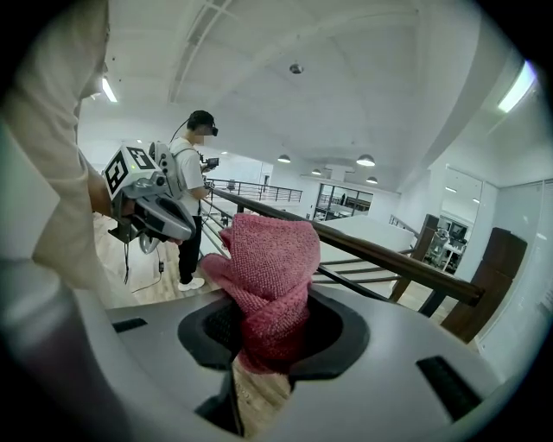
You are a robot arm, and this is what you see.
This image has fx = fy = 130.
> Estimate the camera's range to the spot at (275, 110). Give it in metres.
3.601
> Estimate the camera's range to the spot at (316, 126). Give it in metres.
4.009
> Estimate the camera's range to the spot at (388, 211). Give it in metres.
5.658
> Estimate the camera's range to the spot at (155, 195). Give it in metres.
0.181
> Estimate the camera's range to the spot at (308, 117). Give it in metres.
3.671
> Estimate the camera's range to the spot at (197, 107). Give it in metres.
3.248
